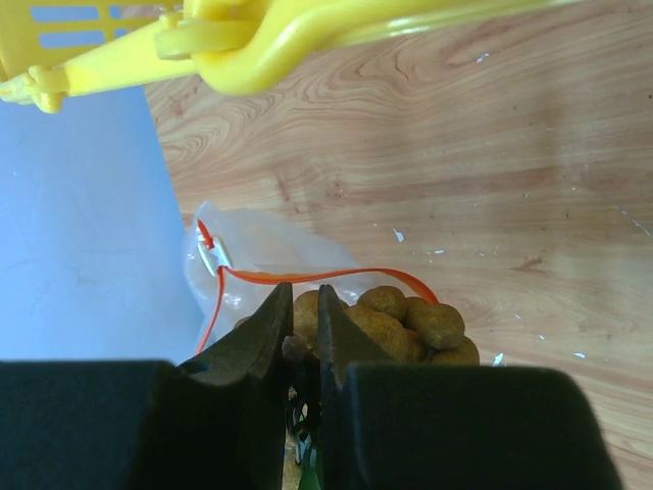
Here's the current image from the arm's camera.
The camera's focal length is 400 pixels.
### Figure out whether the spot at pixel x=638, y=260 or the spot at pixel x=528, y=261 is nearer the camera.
the spot at pixel x=638, y=260

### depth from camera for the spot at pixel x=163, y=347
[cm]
75.2 centimeters

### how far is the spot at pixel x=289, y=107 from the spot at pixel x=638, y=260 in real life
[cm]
33.1 centimeters

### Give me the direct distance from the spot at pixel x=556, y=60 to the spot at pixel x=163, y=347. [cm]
74.8 centimeters

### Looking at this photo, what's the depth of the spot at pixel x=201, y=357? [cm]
8.0 centimeters

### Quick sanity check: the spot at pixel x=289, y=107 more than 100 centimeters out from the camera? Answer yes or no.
no

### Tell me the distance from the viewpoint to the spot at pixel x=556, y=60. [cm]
23.7 centimeters

